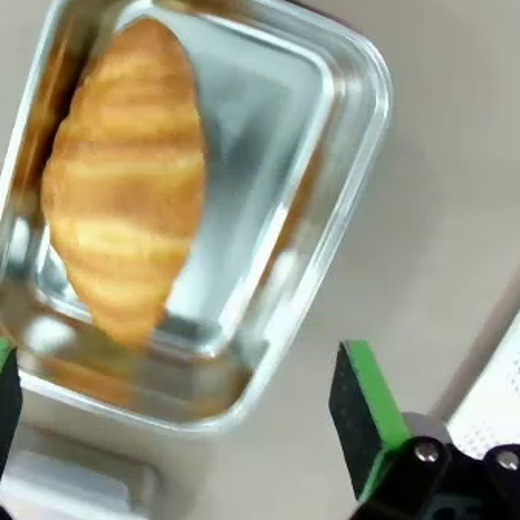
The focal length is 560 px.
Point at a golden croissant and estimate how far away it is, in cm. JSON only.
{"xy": [124, 171], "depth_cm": 21.4}
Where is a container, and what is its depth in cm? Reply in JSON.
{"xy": [293, 84], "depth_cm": 23.9}
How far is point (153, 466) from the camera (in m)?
0.31
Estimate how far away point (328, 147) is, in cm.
22.7
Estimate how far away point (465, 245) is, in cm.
26.0
